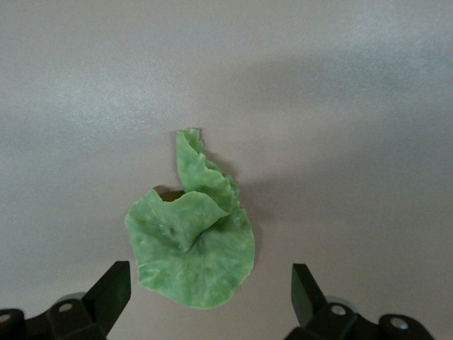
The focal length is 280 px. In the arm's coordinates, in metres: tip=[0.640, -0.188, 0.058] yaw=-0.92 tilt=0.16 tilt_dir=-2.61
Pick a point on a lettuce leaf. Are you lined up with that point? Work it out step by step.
Lettuce leaf: pixel (192, 239)
Going straight down, the gripper lands at: (216, 234)
Gap right in the image ≈ -0.020 m
Gap up in the image ≈ -0.003 m
Image right, in the arm's axes = (cos(yaw), sin(yaw)) = (cos(-0.92), sin(-0.92)) = (0.606, -0.796)
Image up, in the arm's axes = (-sin(yaw), cos(yaw)) = (0.796, 0.606)
Move = gap right * image right + gap up * image up = -0.020 * (0.606, -0.796) + (-0.003) * (0.796, 0.606) = (-0.015, 0.014) m
Target = tip + move = (0.640, -0.188) + (-0.015, 0.014) = (0.625, -0.174) m
Length of the move = sqrt((-0.015)^2 + 0.014^2) = 0.021 m
Lined up (within 0.02 m)? 0.021 >= 0.02, so no
